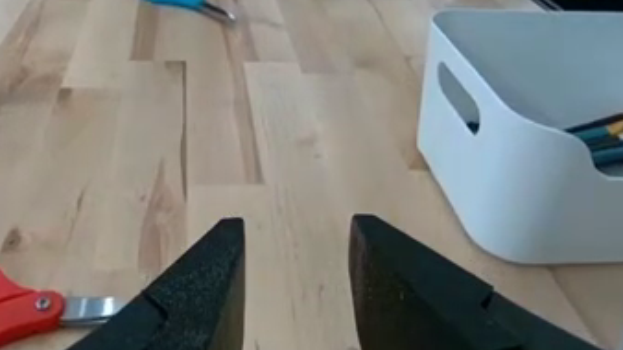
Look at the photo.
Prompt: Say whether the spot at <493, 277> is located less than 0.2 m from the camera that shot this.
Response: No.

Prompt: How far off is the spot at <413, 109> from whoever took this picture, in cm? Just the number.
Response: 42.2

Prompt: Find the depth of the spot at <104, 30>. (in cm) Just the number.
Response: 48.0

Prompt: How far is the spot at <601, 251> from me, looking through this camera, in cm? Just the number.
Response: 31.1

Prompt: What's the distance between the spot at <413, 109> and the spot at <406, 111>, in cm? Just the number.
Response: 0.7

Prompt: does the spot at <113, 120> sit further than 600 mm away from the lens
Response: No.

